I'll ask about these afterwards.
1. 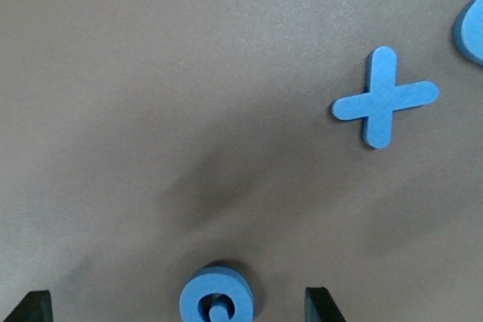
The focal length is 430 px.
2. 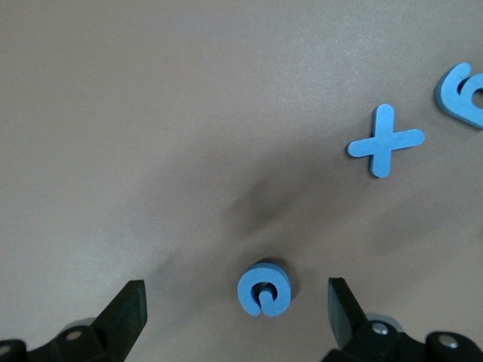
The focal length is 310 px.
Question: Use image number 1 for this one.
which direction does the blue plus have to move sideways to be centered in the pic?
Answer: Left

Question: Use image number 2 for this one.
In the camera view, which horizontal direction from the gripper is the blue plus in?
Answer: Right

